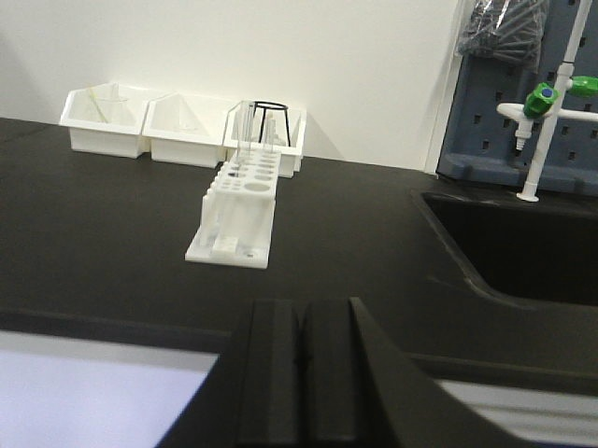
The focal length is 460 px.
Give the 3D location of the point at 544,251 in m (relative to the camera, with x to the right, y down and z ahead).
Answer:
(0.504, 0.087, 0.963)

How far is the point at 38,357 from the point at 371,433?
1.492 ft

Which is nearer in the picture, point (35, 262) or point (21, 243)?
point (35, 262)

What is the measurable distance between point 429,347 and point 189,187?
0.502m

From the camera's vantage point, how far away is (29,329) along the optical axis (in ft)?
1.409

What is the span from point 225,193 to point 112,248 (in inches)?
6.17

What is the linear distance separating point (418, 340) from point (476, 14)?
767mm

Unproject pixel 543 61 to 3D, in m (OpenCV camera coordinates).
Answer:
(0.528, -0.321, 1.014)

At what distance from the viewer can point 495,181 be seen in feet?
3.394

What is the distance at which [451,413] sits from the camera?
2.89 inches

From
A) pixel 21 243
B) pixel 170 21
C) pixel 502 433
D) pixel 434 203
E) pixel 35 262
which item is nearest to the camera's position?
pixel 502 433

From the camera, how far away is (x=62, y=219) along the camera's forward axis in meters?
0.617

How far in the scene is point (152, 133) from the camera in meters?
0.896

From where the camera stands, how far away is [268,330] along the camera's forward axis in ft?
0.333

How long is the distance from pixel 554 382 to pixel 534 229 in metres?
0.571

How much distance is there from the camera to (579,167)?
1.112 metres

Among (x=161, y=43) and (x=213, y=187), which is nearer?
(x=213, y=187)

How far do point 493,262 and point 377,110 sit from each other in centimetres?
42.8

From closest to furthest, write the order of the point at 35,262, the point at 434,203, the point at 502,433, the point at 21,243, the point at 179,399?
the point at 502,433 → the point at 179,399 → the point at 35,262 → the point at 21,243 → the point at 434,203

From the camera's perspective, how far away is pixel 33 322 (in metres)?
0.427

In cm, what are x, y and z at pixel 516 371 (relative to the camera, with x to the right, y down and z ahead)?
(20.4, 15.4, 44.1)

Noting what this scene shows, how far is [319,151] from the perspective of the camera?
113.4 centimetres
